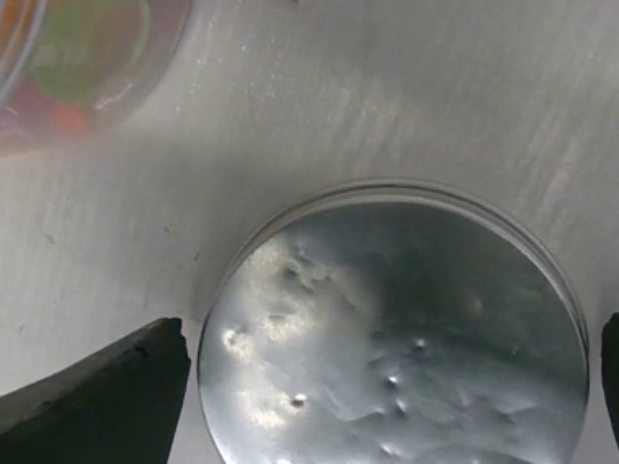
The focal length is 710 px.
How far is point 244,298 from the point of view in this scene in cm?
14.3

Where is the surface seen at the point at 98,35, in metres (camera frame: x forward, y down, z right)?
(0.125, -0.033, -0.035)

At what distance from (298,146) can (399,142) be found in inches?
0.84

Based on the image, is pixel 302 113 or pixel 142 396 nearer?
pixel 142 396

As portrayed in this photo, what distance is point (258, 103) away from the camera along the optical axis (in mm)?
150

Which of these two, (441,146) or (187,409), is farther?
(187,409)

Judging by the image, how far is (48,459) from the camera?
0.310 ft

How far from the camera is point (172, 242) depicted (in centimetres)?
16.0

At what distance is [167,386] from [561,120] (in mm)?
94

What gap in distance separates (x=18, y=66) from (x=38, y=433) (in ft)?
0.170

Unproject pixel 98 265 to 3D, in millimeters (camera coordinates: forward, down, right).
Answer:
(165, 8, -46)

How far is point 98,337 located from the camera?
169 mm

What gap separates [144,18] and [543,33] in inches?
3.05

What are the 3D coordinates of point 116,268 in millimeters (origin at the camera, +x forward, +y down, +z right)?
(164, 8, -42)

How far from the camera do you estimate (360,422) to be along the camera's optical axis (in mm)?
143

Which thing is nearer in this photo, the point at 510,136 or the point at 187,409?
the point at 510,136

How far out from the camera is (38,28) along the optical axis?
107 mm

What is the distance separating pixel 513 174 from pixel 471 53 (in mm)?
26

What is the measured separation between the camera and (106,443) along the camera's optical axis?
0.368ft

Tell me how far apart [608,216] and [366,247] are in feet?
0.168

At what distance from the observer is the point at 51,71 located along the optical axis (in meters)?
0.120
